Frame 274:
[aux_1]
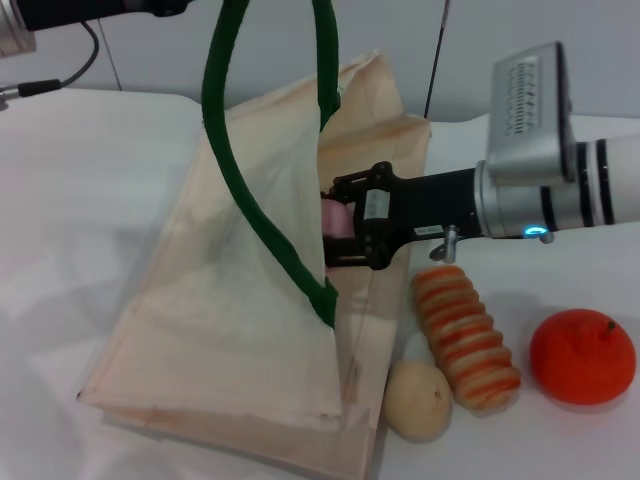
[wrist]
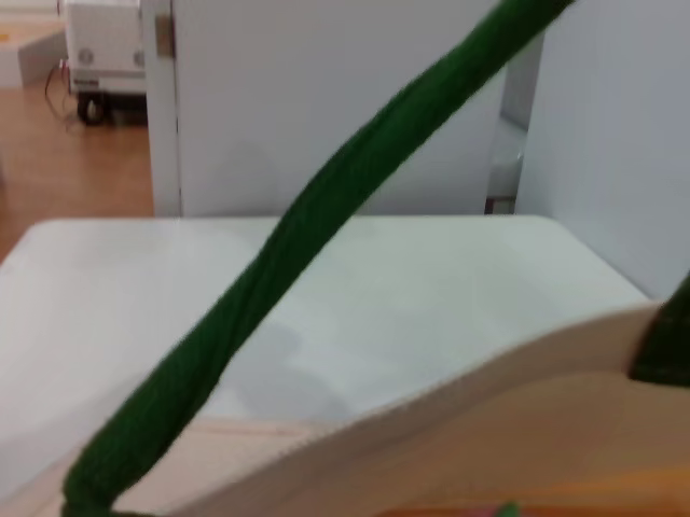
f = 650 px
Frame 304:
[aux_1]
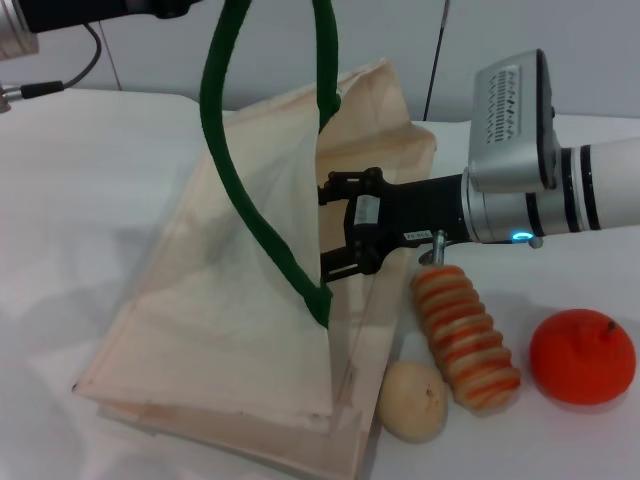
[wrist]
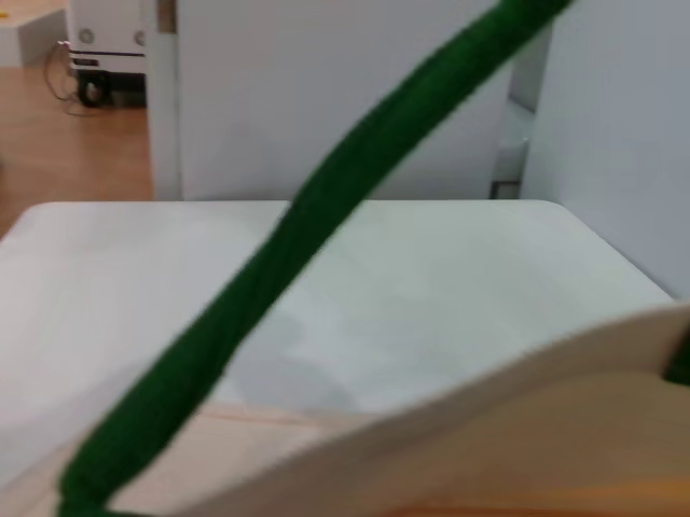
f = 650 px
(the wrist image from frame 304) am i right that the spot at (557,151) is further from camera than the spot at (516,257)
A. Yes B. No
A. Yes

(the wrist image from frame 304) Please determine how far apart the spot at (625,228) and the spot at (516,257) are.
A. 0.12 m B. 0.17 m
A. 0.12 m

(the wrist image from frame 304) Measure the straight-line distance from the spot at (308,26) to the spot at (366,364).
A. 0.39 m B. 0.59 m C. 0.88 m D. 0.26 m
A. 0.39 m

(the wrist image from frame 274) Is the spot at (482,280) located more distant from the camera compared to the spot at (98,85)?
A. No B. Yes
A. No

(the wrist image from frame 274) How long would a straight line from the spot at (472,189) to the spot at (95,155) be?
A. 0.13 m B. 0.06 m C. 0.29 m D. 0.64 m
D. 0.64 m

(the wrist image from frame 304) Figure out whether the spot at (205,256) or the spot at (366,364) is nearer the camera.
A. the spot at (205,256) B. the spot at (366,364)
B. the spot at (366,364)

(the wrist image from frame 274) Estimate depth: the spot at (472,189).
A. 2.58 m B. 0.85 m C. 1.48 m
B. 0.85 m

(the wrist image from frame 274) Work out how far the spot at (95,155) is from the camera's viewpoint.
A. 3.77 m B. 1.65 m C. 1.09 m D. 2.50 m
C. 1.09 m

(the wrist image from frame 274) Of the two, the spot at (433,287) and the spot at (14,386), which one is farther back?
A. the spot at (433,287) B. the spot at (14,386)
A. the spot at (433,287)

